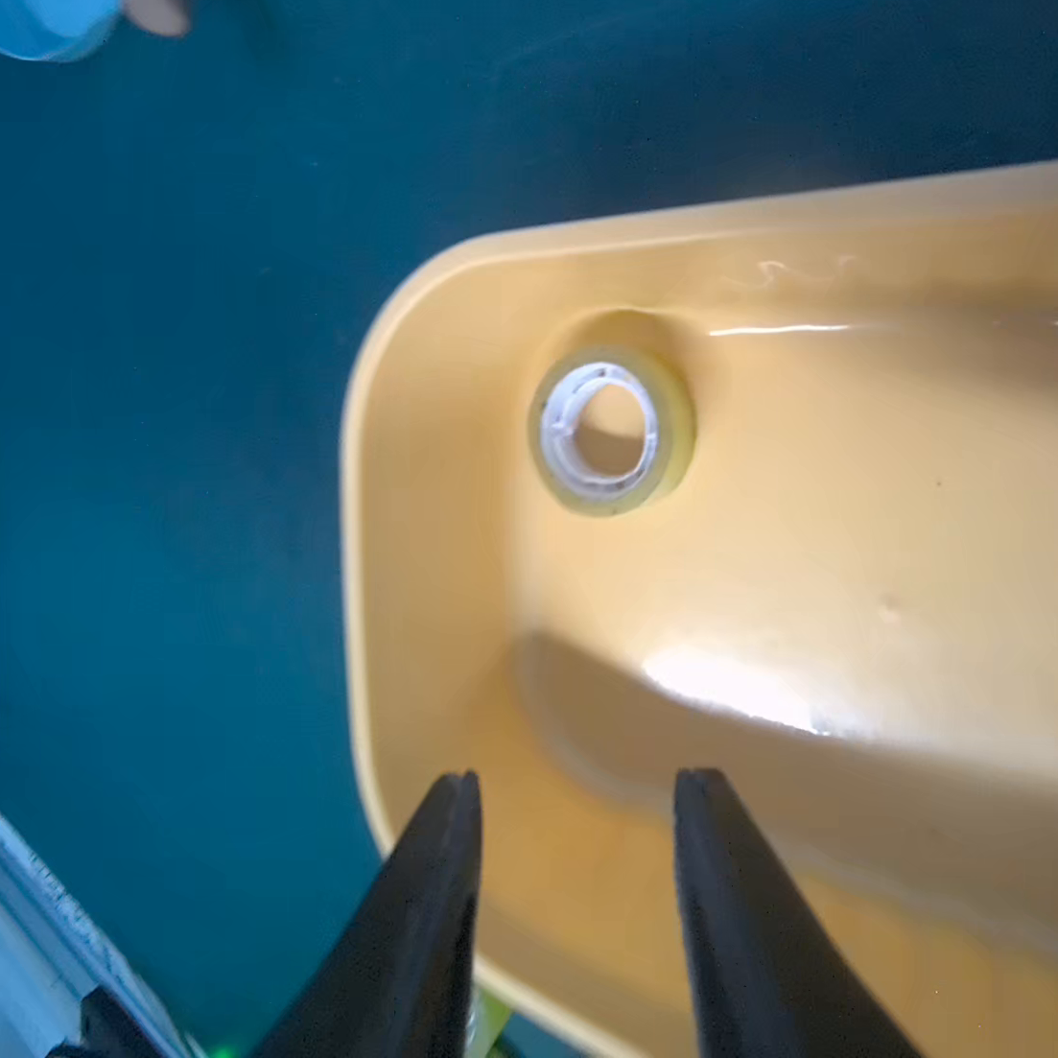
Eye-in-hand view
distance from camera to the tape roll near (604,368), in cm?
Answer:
16
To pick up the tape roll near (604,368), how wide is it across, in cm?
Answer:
4
